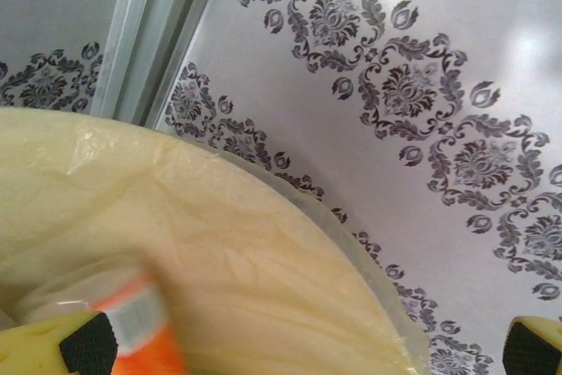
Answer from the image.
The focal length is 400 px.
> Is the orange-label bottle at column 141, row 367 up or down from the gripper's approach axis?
Down
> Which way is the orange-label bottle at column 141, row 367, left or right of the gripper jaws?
Left
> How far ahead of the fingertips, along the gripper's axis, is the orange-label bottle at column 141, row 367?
69 mm
